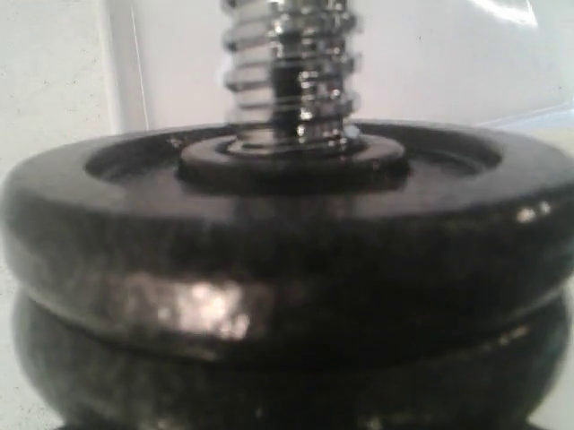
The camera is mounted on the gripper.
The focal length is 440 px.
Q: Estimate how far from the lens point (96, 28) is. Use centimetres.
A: 27.0 cm.
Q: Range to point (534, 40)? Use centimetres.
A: 24.9 cm.
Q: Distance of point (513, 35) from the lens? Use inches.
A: 9.9 in.
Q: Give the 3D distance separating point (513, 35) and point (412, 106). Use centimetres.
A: 7.3 cm.
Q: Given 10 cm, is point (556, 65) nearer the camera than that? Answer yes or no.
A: No.
